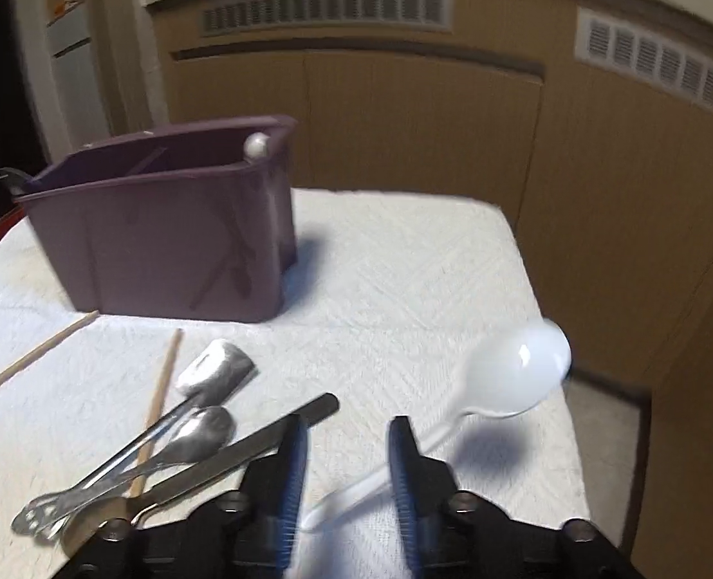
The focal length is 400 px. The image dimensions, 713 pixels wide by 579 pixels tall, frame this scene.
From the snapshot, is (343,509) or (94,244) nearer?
(343,509)

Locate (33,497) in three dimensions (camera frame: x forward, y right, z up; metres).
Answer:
(0.138, -0.177, -0.109)

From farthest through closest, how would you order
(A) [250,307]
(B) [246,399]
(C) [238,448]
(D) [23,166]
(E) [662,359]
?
(D) [23,166]
(E) [662,359]
(A) [250,307]
(B) [246,399]
(C) [238,448]

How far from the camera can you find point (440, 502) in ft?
0.25

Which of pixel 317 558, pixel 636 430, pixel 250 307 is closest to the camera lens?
pixel 317 558

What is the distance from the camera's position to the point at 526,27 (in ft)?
1.49

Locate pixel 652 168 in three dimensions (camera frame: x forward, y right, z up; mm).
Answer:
(460, 451, 195)

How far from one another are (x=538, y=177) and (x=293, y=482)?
0.64 m

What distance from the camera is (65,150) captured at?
173.2 centimetres

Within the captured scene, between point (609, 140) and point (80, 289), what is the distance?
0.67 meters

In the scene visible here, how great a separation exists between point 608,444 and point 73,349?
911 mm

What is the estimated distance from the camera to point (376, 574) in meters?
0.13

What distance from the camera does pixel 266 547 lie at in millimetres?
65

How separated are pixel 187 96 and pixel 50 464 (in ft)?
3.24

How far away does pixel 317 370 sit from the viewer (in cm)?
21.3

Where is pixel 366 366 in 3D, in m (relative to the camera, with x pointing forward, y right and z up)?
(0.215, 0.006, -0.042)

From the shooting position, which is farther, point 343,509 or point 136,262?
point 136,262

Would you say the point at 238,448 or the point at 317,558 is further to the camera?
the point at 238,448

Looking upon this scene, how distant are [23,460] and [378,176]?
0.72 meters

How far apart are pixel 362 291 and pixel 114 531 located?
216mm

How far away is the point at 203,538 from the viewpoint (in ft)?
0.20

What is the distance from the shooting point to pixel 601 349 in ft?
2.28

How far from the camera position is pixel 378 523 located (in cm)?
14.9
